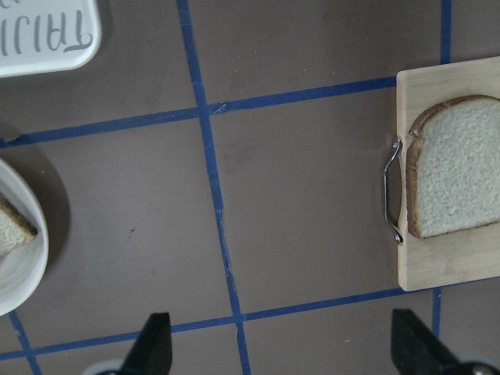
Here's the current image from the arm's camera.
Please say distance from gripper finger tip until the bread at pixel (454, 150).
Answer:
It's 278 mm.
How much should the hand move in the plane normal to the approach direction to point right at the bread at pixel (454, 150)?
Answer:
Shift 182 mm to the right and 72 mm up.
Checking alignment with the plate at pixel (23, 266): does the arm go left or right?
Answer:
Easy: left.
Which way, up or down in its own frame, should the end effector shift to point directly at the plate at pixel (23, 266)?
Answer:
In the tool frame, pointing straight at the plate at pixel (23, 266) requires the gripper to move down.
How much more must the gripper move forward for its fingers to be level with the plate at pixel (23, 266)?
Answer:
About 206 mm along the axis.
